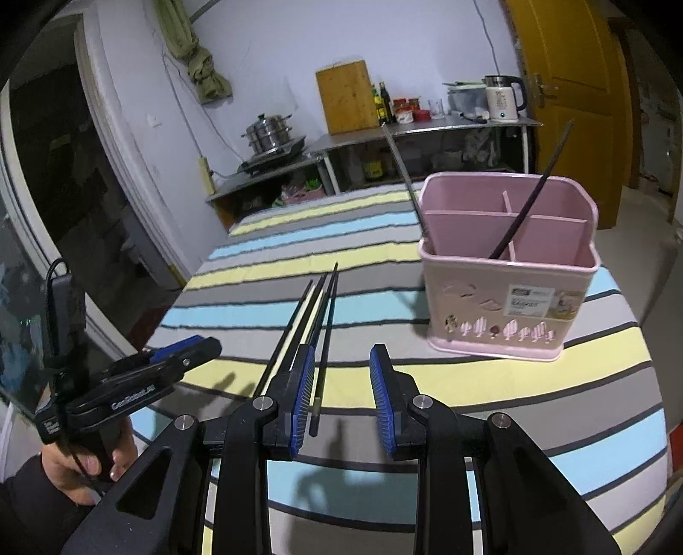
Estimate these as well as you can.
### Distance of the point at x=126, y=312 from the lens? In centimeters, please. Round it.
Around 213 centimeters.

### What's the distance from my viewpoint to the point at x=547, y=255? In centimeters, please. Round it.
Around 17 centimeters.

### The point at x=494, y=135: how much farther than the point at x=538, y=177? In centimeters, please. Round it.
Around 98 centimeters.

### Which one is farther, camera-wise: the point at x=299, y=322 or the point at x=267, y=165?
The point at x=267, y=165.

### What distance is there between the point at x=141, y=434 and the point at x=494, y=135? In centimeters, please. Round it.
Around 185 centimeters.

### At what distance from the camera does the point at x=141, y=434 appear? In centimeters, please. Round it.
Around 25 centimeters.

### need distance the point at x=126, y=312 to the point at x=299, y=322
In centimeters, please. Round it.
Around 288 centimeters.

